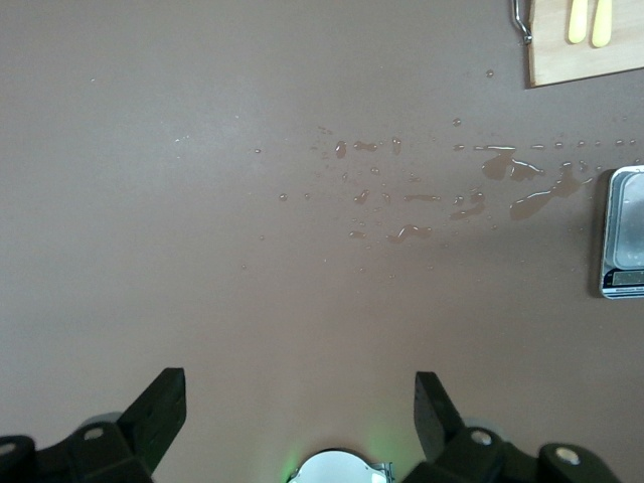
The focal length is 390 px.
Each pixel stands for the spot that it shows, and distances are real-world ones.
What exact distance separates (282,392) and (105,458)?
25.28 inches

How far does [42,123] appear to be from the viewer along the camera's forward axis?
0.600 m

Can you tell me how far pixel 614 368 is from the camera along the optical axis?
0.657m

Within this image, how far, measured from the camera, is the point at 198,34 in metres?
0.560

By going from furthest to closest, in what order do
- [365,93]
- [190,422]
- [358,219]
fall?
[190,422]
[358,219]
[365,93]

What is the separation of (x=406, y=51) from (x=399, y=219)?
0.243m

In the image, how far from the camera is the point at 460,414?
27.23 inches

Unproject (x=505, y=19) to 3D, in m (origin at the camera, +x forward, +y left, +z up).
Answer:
(0.537, -0.251, 0.314)

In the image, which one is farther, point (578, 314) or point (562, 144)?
point (578, 314)

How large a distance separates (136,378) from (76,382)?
0.115 meters

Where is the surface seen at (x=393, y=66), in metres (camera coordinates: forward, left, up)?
(0.559, -0.099, 0.257)

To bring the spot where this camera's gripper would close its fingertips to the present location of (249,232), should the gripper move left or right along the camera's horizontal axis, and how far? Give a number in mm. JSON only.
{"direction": "left", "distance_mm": 112}

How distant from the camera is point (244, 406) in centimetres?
70.8

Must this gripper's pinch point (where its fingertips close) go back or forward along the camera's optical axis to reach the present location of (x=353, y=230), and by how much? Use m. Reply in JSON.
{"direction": "forward", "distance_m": 0.456}

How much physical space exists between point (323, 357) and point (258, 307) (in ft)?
0.471

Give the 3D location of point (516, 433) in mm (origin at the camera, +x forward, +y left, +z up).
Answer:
(696, -345, -337)

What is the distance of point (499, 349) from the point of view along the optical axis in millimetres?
658

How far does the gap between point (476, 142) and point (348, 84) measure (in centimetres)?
20.8

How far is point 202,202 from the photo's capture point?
2.034 feet

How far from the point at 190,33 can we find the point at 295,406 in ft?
2.067

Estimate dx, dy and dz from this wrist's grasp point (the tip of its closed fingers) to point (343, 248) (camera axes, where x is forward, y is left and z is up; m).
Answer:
(0.463, -0.040, 0.059)

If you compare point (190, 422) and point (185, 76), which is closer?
point (185, 76)

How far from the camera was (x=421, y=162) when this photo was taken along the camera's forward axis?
58.9cm

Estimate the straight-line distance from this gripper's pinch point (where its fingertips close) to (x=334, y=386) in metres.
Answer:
0.559

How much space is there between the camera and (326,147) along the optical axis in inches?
23.23

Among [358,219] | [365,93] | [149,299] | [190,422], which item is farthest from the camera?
[190,422]

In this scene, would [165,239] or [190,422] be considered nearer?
[165,239]
